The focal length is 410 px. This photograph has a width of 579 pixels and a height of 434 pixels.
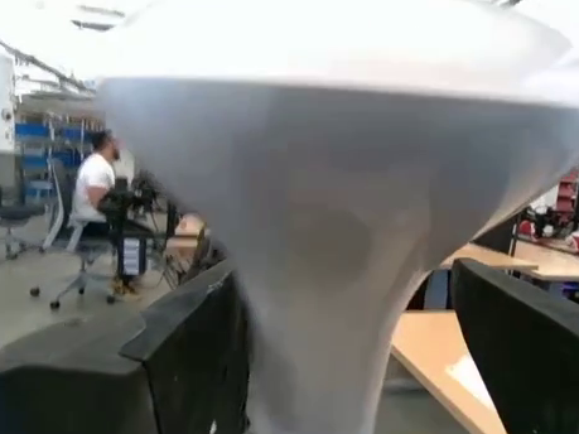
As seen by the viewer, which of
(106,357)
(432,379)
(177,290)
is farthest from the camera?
(432,379)

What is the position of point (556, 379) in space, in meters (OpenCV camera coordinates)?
(0.045, 0.027, 0.067)

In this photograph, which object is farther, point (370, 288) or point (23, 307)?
point (23, 307)

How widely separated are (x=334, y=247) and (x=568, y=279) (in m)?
2.244

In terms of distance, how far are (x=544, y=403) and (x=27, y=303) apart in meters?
3.498

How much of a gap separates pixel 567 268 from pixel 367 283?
2.418 metres

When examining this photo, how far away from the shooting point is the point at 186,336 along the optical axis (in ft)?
0.241

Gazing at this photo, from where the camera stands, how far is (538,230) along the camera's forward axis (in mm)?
3031

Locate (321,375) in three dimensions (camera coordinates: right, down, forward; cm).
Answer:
(0.7, 3.3, 8.6)

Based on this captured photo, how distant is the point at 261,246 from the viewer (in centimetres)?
7.0

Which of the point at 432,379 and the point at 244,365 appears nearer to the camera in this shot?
the point at 244,365

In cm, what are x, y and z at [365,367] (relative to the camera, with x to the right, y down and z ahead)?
(1.6, 3.2, 8.6)

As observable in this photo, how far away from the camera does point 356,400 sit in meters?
0.091

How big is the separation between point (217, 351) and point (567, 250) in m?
3.003

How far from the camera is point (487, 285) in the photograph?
0.283 ft

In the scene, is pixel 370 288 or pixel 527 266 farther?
pixel 527 266

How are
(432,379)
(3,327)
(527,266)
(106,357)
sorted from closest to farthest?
(106,357) < (432,379) < (527,266) < (3,327)

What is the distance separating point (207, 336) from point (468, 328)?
2.36 inches

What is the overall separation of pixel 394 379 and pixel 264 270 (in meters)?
2.518

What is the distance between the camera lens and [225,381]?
9.3 cm

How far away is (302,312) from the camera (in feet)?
0.254

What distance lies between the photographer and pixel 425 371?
89.6 centimetres

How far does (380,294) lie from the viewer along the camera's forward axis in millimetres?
76
